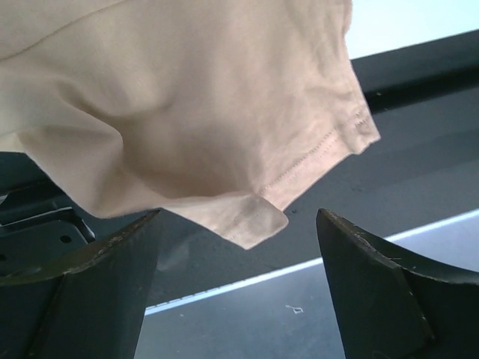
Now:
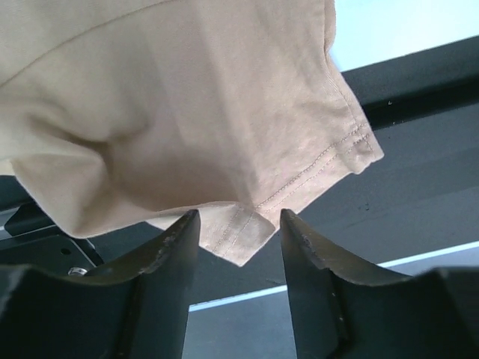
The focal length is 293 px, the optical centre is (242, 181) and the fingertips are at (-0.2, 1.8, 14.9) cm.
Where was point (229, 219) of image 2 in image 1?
[242, 208]
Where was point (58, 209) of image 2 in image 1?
[74, 186]
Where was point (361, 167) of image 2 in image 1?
[361, 147]
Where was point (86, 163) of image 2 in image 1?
[103, 139]
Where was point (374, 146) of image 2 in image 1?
[372, 128]
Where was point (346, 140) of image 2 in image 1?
[349, 122]
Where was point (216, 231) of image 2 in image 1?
[227, 217]
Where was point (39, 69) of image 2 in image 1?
[64, 38]
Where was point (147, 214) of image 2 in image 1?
[162, 199]
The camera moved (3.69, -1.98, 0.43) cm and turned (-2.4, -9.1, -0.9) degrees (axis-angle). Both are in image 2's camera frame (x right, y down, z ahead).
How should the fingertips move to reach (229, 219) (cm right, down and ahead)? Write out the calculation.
Match in image 1: (242, 208)
Lens distortion: small
Corrected for the turn = (242, 208) rotated by (2.4, 9.1, 0.9) degrees = (289, 196)
Shift in x = 289 - 229 = 60 px
Pixels from centre = 289 - 242 = 47 px
Depth = (focal length × move right - pixels from centre × move ahead) / shift = (293 × 3.69 - 47 × 0.43) / 60 = (1081.17 - 20.21) / 60 = 1060.96 / 60 = 17.7 cm
Right of the camera = (x - centre x) × depth / focal length = (229 - 242) × 17.7 / 293 = -0.8 cm
Down from the camera = (y - centre y) × depth / focal length = (219 - 181) × 17.7 / 293 = 2.3 cm
Offset = (right, down, depth) - fingertips = (-0.8, 2.3, 17.7) - (-0.2, 1.8, 14.9) = (-0.6, 0.5, 2.8) cm
Between the fingers? no
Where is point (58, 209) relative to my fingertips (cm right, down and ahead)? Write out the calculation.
Match in image 1: (74, 186)
Lens distortion: small
Corrected for the turn = (74, 186) rotated by (2.4, 9.1, 0.9) degrees = (131, 172)
Shift in x = 131 - 58 = 73 px
Pixels from centre = 131 - 242 = -111 px
Depth = (focal length × move right - pixels from centre × move ahead) / shift = (293 × 3.69 - (-111) × 0.43) / 73 = (1081.17 - (-47.73)) / 73 = 1128.9 / 73 = 15.5 cm
Right of the camera = (x - centre x) × depth / focal length = (58 - 242) × 15.5 / 293 = -9.7 cm
Down from the camera = (y - centre y) × depth / focal length = (209 - 181) × 15.5 / 293 = 1.5 cm
Offset = (right, down, depth) - fingertips = (-9.7, 1.5, 15.5) - (-0.2, 1.8, 14.9) = (-9.5, -0.3, 0.6) cm
Between the fingers? no
